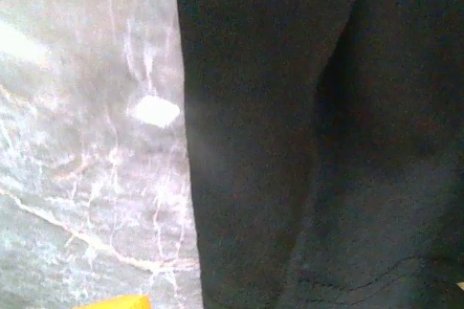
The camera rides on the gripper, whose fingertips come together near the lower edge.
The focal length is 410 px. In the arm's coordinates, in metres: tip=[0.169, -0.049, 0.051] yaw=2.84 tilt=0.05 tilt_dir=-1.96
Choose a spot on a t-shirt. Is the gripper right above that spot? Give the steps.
T-shirt: at (382, 110)
Where the gripper would land: (298, 214)
Offset right in the picture ~ 0.024 m
Offset up in the picture ~ 0.033 m
Picture right, in the arm's axes = (cos(yaw), sin(yaw)) = (cos(2.84), sin(2.84)) = (-0.955, 0.297)
Picture up, in the arm's axes = (-sin(yaw), cos(yaw)) = (-0.297, -0.955)
Move = offset right * picture right + offset up * picture up = 0.024 * (-0.955, 0.297) + 0.033 * (-0.297, -0.955) = (-0.033, -0.024) m
Target = tip + move = (0.169, -0.049) + (-0.033, -0.024) = (0.136, -0.073) m
Length of the move = sqrt((-0.033)**2 + (-0.024)**2) = 0.041 m
Lined up (within 0.02 m)? 0.041 >= 0.02, so no
